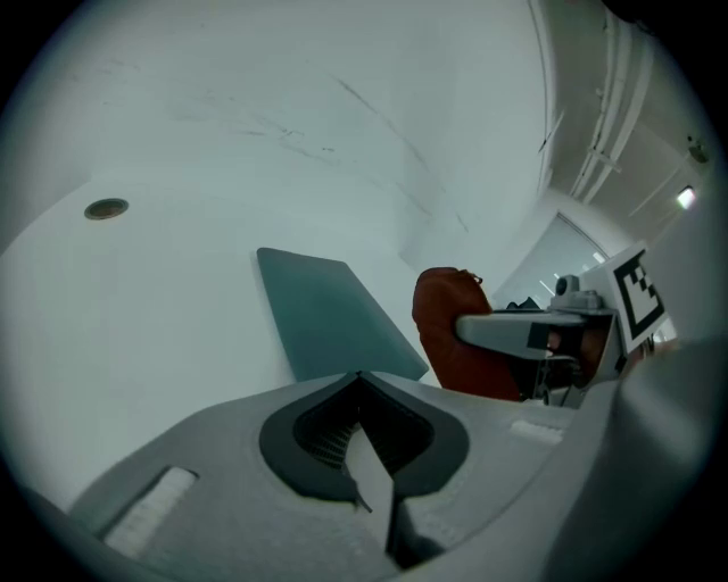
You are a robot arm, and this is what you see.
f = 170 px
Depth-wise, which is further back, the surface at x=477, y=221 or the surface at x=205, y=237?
the surface at x=477, y=221

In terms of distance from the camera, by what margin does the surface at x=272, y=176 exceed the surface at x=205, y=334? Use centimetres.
approx. 17.9 cm

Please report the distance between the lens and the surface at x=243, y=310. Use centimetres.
approx. 14.0 cm

